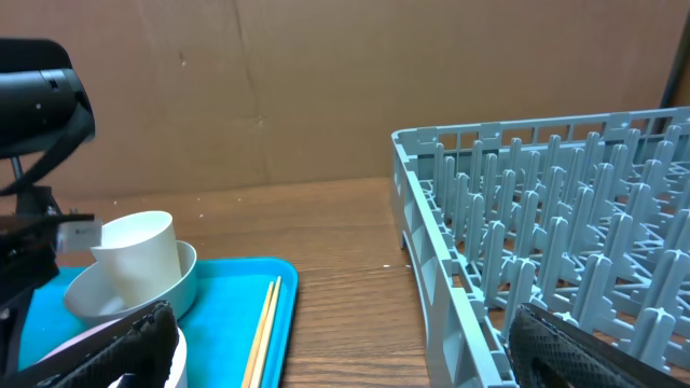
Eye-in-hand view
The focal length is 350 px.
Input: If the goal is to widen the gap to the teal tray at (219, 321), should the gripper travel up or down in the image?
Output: up
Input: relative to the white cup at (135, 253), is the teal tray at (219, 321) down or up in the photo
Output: down
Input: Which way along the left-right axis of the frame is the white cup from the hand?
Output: left
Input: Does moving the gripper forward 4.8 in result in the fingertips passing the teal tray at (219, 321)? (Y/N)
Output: N
